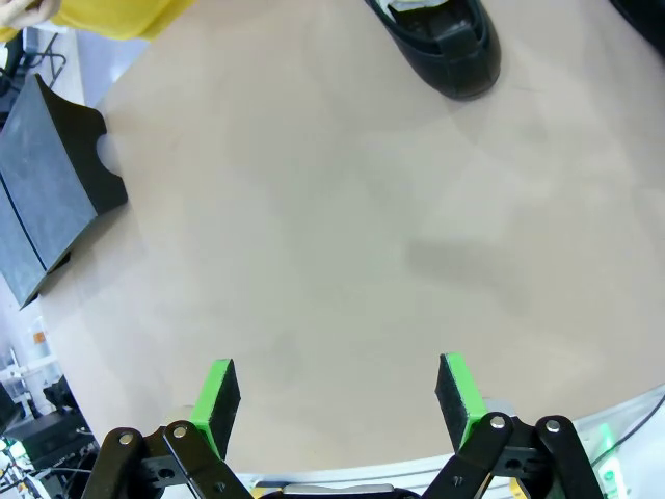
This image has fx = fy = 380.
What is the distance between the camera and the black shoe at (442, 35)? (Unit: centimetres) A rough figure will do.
19
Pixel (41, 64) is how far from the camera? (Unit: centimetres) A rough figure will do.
206
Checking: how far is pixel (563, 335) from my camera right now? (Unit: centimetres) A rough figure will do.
28
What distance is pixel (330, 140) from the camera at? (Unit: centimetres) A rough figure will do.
34
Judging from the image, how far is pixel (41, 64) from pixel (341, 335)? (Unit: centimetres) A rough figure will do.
331
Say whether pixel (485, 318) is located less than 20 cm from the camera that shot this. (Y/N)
N
